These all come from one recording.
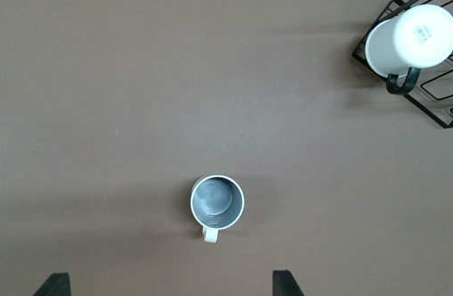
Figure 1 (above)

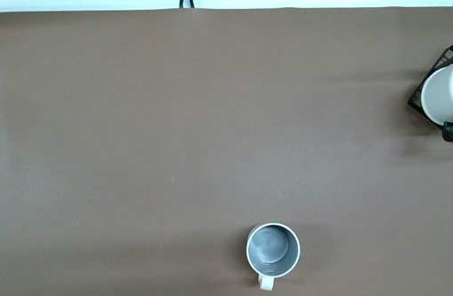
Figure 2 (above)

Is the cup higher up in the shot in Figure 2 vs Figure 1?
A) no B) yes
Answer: A) no
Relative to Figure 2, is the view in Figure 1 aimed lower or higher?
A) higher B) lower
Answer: B) lower
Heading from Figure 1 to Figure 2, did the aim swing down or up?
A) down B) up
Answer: B) up
